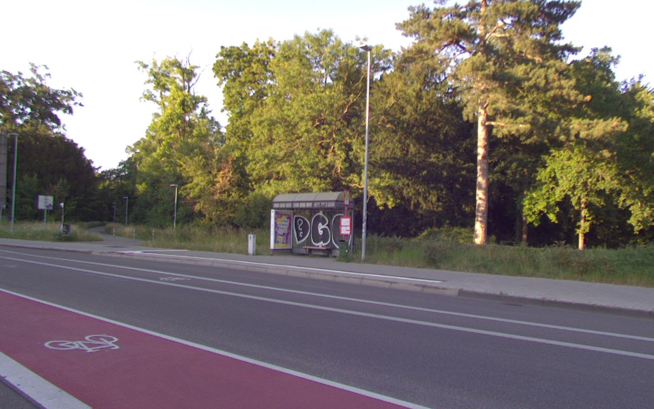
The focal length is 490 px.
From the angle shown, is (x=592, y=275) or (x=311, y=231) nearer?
(x=592, y=275)

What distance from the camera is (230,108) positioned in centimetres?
5055

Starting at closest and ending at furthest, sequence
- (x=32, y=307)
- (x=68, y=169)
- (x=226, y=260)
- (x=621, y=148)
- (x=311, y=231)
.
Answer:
(x=32, y=307) < (x=226, y=260) < (x=311, y=231) < (x=621, y=148) < (x=68, y=169)

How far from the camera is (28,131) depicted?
192 feet

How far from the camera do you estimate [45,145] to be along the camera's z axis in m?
60.9

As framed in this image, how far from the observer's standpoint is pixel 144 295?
10505 millimetres

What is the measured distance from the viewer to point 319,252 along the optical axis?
2341 cm

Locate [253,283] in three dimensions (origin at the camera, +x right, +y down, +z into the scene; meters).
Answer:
(-2.02, 2.11, 13.38)

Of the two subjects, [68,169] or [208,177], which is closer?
[208,177]

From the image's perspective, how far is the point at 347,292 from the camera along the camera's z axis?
12.0 m

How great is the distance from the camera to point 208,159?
1587 inches

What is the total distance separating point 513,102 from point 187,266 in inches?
947

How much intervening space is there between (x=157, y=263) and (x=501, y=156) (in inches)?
1478

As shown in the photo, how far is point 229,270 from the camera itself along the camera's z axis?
680 inches

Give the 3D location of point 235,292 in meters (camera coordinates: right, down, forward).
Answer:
(-2.15, 2.00, 11.42)

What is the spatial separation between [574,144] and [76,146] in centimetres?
5729

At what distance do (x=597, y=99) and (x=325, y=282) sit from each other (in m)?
32.2

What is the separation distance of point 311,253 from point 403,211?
85.5 ft

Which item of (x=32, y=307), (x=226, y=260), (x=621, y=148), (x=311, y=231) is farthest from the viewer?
(x=621, y=148)

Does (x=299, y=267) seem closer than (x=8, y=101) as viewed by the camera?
Yes

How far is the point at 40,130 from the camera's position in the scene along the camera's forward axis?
6118cm

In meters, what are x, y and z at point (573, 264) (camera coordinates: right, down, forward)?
(7.77, 1.84, 15.36)

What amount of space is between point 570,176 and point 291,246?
954 inches
